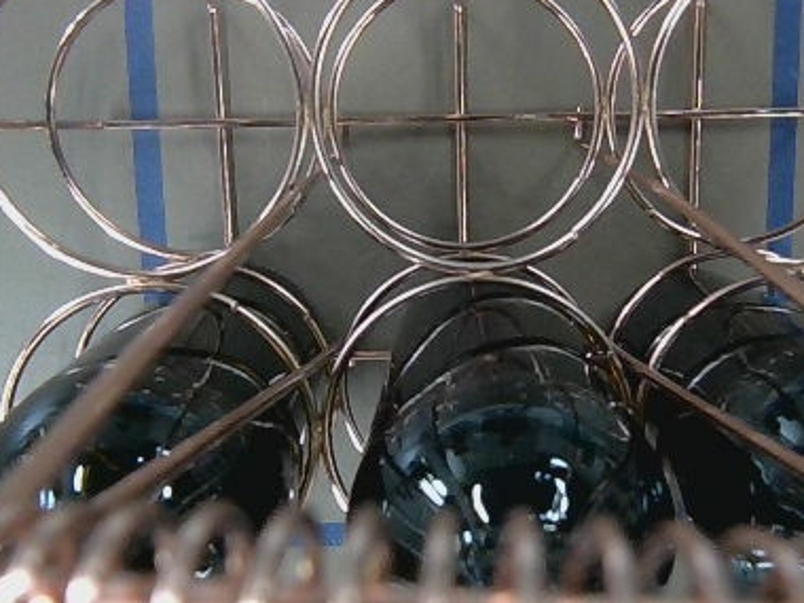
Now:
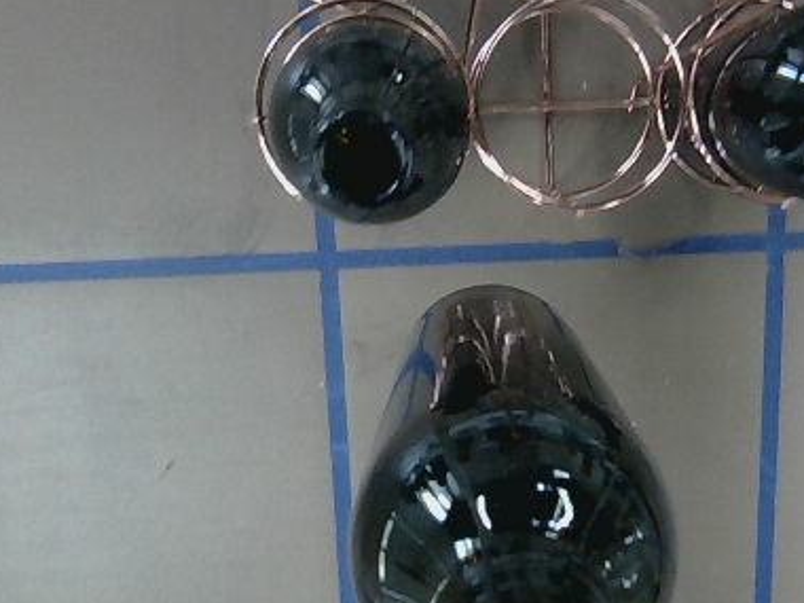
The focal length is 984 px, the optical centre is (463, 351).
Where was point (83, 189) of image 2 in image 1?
out of view
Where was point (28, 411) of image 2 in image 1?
out of view
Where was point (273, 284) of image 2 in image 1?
hidden
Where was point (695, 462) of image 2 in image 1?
out of view
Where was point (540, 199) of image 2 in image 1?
hidden
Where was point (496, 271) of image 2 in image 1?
hidden
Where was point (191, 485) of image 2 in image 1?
out of view
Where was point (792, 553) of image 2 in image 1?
out of view
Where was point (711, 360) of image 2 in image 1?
out of view
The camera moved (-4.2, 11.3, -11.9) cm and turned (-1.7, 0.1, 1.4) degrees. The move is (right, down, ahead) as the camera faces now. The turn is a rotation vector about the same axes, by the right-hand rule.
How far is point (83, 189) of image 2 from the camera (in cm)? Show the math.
Match in image 1: out of view, so can't triangulate
Depth ≈ 50.0 cm
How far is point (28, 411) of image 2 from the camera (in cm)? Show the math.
Match in image 1: out of view, so can't triangulate
Depth ≈ 52.4 cm
